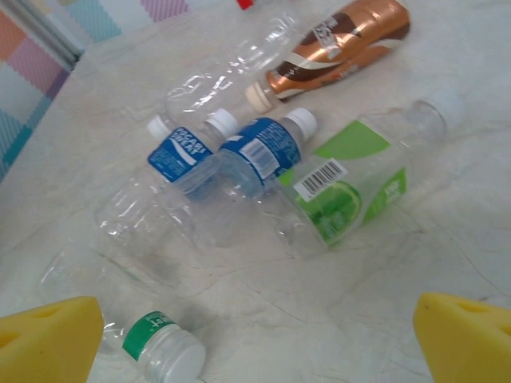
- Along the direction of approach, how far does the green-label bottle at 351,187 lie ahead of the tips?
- 116 mm
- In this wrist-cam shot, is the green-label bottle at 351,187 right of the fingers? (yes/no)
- yes
